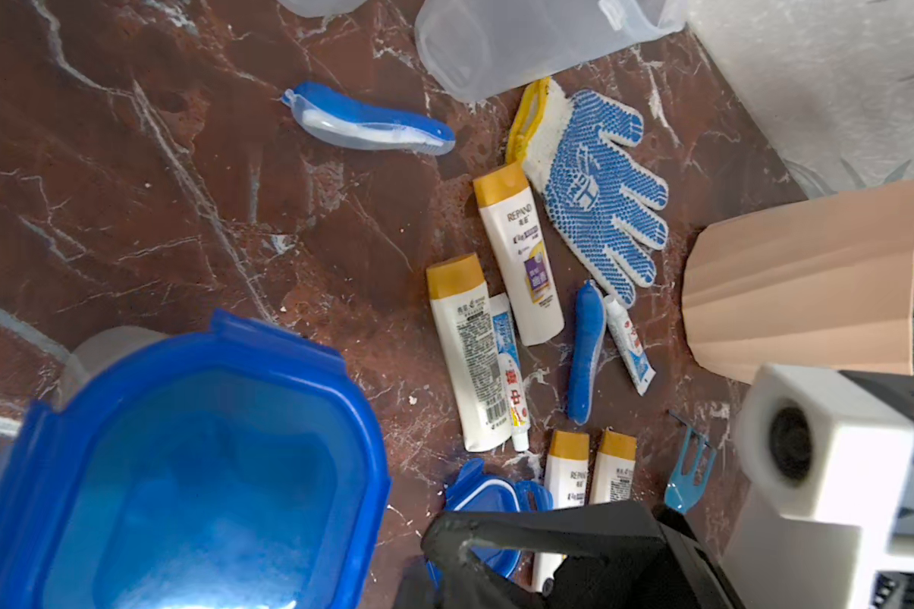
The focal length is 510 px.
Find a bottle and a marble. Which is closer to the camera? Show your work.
Bottle: at (501, 190), depth ≈ 34.0 cm
Marble: at (16, 162), depth ≈ 20.4 cm
Comparison: 20.4 < 34.0
Answer: marble
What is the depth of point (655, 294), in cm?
50.1
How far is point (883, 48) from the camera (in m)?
0.54
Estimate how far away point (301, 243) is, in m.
0.28
